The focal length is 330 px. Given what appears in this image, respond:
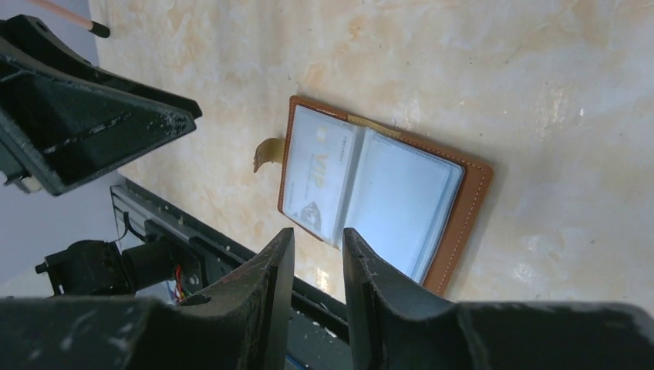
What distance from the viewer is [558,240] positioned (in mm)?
159

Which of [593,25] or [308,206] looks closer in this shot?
[593,25]

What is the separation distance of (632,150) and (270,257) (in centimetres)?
15.0

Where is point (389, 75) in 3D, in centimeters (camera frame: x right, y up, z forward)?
(3.8, 6.9, 20.3)

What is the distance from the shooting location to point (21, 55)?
0.170 m

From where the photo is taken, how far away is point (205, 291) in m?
0.080

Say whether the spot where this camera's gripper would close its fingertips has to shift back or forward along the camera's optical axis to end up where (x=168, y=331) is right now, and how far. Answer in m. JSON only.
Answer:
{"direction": "back", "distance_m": 0.114}

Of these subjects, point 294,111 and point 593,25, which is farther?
point 294,111

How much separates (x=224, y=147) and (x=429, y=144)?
0.234 meters

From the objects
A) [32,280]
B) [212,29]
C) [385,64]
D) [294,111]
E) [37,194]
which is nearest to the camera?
[385,64]

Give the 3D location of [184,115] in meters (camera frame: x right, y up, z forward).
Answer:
(-0.087, 0.044, 0.203)

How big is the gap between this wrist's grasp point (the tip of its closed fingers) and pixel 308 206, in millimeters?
112

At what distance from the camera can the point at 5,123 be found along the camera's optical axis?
167 millimetres

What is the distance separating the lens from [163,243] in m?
0.492

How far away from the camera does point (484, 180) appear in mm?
174

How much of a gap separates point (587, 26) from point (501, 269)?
0.395 ft

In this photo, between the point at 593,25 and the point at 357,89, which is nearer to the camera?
the point at 593,25

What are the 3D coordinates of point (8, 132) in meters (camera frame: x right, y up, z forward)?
(-0.164, 0.028, 0.169)

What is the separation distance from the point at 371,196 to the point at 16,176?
0.675ft

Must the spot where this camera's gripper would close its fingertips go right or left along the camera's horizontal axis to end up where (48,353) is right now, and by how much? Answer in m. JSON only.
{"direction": "left", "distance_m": 0.021}

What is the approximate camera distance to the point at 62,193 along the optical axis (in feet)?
0.607

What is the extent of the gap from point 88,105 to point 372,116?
16.6 cm

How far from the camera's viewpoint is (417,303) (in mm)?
69

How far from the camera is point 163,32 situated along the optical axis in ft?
1.297

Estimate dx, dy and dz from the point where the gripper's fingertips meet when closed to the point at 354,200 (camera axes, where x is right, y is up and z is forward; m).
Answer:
(0.023, 0.011, 0.089)

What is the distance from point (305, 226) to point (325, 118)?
0.088 meters

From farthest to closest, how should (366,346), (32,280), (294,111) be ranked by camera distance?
(32,280), (294,111), (366,346)
